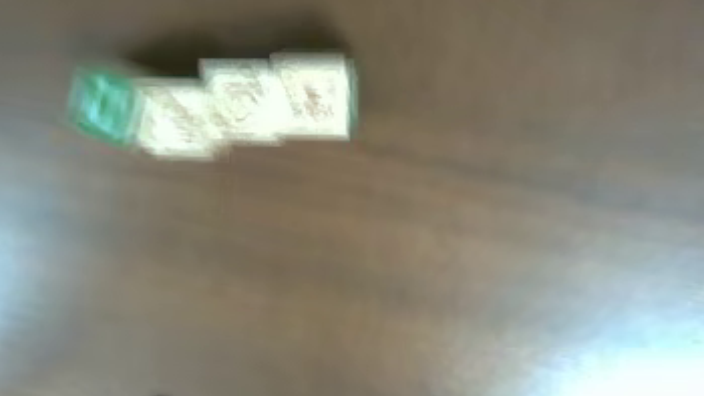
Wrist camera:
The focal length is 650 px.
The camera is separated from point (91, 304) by 35.3 centimetres.
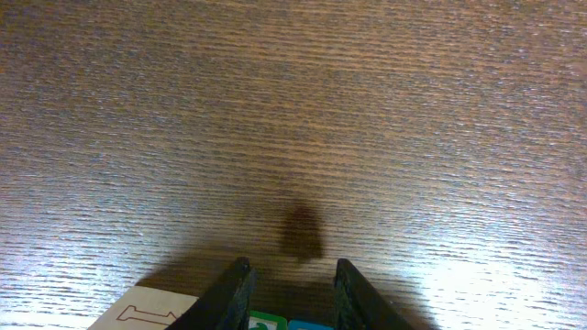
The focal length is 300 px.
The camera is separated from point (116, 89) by 10.3 centimetres.
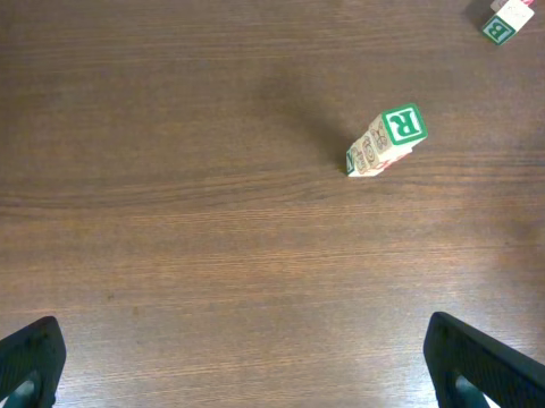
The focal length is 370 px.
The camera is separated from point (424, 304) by 39.6 centimetres.
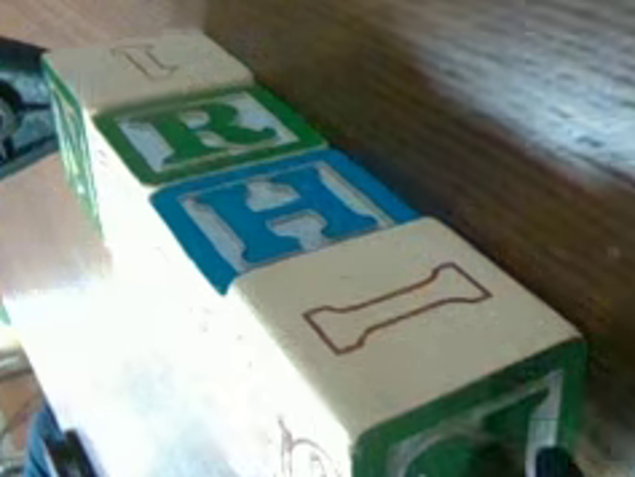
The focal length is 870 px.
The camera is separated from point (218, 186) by 13.2 centimetres.
